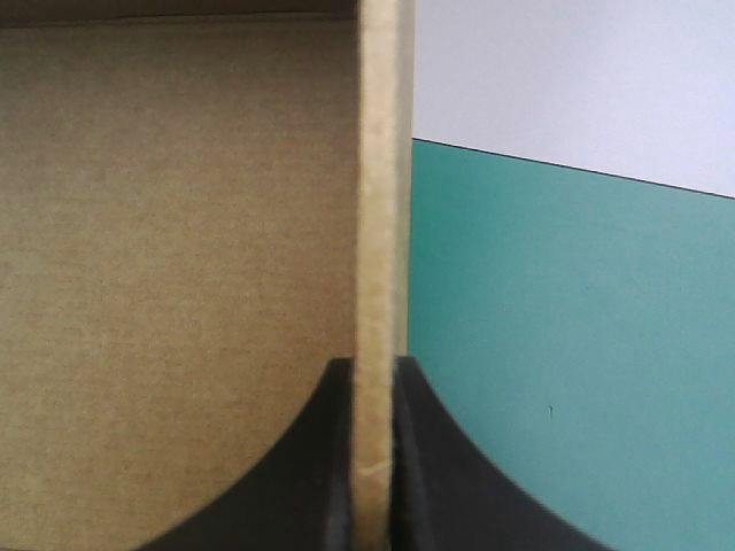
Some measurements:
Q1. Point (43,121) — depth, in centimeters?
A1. 17.9 centimeters

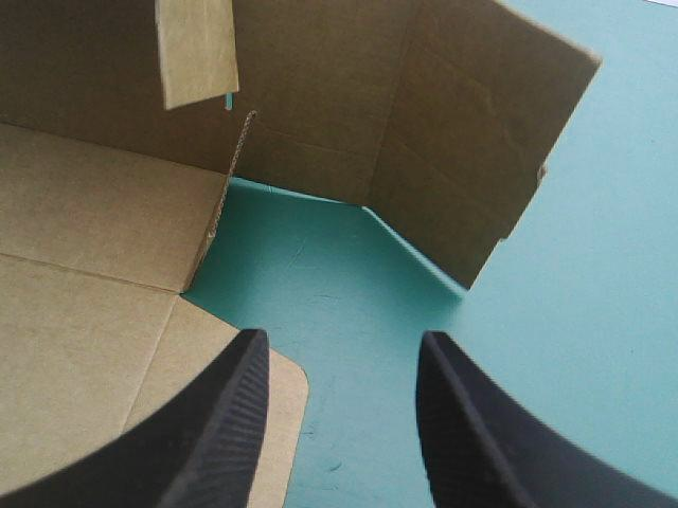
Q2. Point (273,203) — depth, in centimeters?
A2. 39.2 centimeters

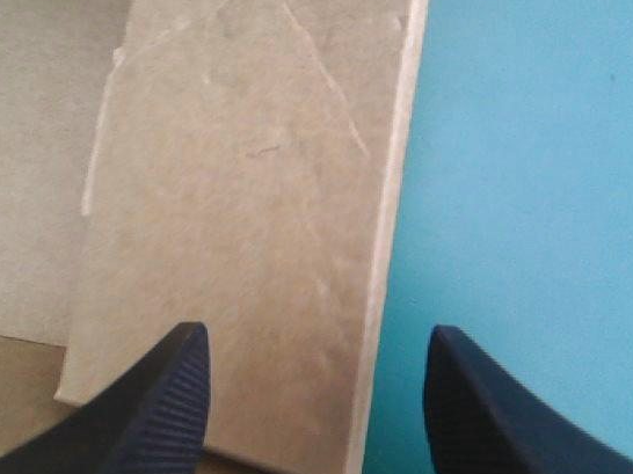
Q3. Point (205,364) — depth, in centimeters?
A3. 11.8 centimeters

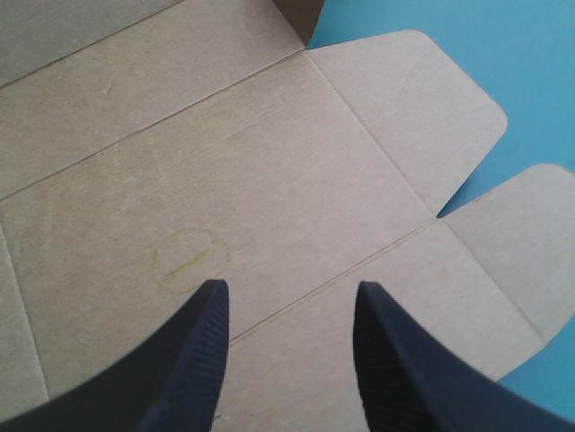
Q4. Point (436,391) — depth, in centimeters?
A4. 7.1 centimeters

